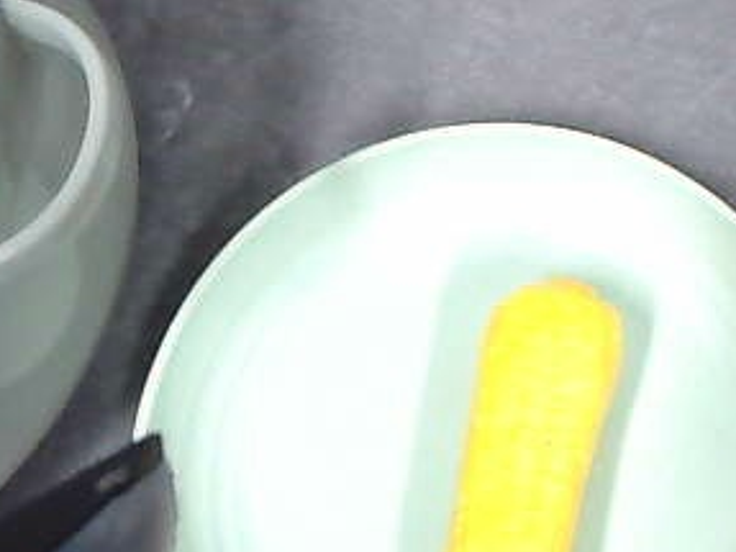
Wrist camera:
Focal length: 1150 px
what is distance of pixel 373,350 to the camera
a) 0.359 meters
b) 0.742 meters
a
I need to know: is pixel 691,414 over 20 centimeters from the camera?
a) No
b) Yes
b
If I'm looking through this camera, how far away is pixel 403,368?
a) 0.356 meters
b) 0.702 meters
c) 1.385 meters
a
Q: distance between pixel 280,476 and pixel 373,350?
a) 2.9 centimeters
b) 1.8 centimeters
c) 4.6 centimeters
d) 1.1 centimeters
c
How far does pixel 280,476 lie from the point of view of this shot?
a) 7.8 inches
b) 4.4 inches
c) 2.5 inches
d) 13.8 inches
d
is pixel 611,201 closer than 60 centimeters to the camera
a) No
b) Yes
b
